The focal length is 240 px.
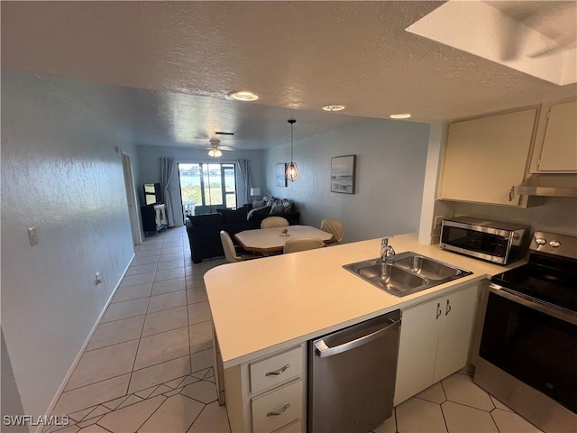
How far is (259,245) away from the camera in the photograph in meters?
2.79

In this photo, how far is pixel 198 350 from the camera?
7.02 feet

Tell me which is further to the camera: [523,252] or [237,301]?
[523,252]

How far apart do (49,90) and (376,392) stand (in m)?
3.25

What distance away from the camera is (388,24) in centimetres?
73

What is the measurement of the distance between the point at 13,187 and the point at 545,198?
3.52 metres

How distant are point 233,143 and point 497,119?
5679 millimetres

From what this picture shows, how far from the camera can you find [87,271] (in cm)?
236

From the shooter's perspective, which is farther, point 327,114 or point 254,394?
point 327,114

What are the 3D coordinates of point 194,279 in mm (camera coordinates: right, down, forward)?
(-1413, 940, 3576)

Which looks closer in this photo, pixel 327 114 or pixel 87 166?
pixel 87 166

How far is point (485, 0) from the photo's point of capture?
2.99 feet

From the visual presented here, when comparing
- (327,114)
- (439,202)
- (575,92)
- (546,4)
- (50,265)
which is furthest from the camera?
(327,114)

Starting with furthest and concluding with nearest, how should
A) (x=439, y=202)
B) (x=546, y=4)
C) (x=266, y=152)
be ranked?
(x=266, y=152)
(x=439, y=202)
(x=546, y=4)

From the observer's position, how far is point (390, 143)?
3.34 metres

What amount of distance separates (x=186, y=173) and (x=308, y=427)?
7543 mm

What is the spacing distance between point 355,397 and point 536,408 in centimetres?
118

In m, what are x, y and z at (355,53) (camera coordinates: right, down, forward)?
(0.25, -0.61, 0.90)

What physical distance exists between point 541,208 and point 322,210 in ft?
11.2

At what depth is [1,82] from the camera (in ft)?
4.60

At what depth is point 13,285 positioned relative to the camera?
1.34 m

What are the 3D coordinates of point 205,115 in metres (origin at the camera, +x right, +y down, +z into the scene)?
(-1.21, -1.46, 3.46)

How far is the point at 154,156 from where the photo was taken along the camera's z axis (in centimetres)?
696
